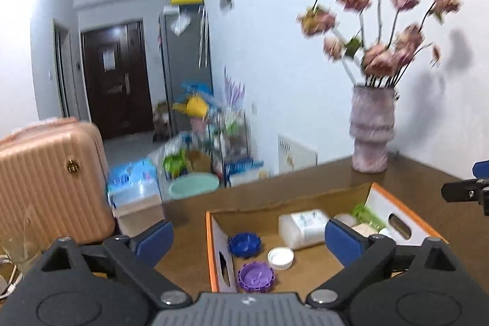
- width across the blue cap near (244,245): 5.4 centimetres
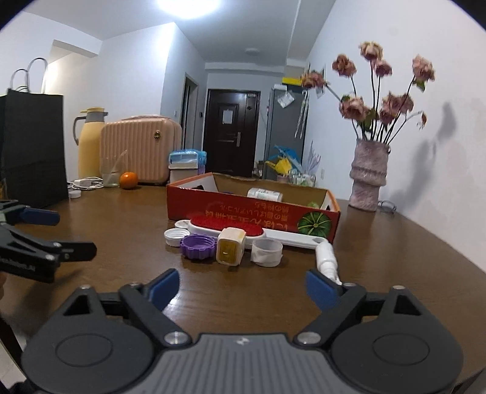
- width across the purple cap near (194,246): 4.9 centimetres
